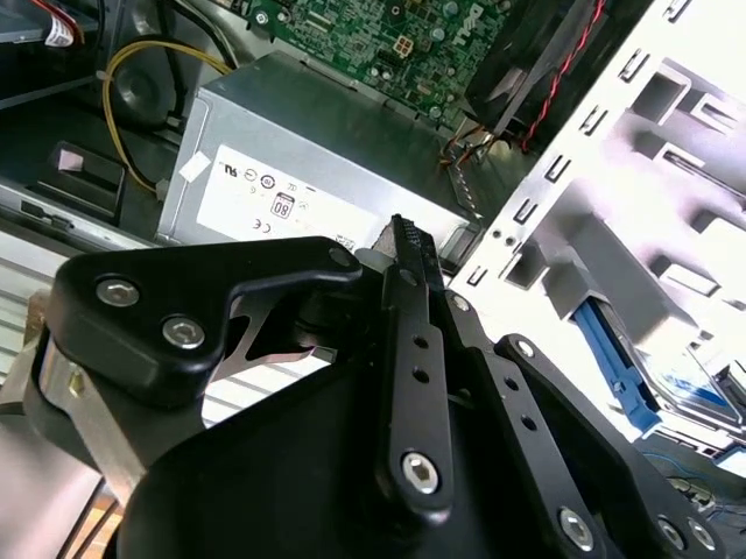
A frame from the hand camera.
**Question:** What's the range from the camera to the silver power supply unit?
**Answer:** 8.0 in

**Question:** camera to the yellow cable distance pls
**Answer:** 10.9 in

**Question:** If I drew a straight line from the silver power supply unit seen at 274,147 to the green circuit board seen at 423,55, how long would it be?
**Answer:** 6.2 in

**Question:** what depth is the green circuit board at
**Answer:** 12.1 in

